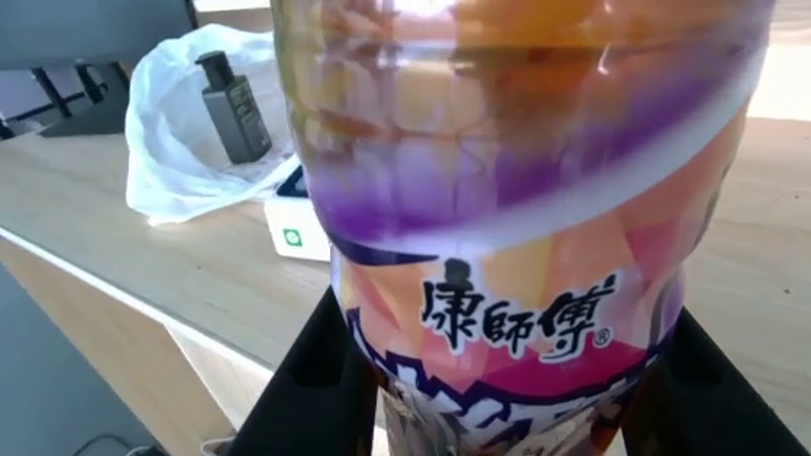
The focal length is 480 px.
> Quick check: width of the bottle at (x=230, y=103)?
0.058 m
